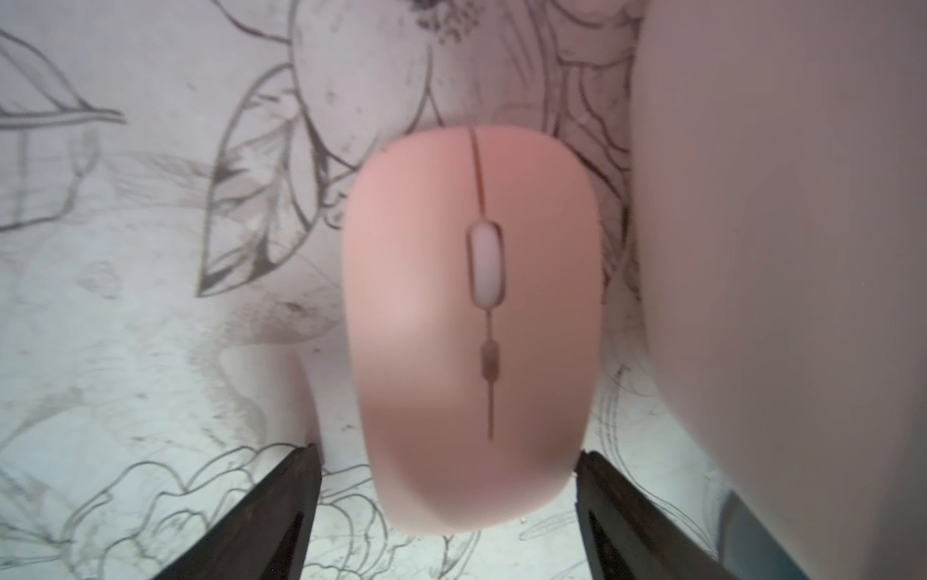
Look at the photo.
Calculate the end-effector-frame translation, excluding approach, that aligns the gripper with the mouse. Move 4 mm to the right and 65 mm up.
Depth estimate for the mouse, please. 67 mm, roughly.
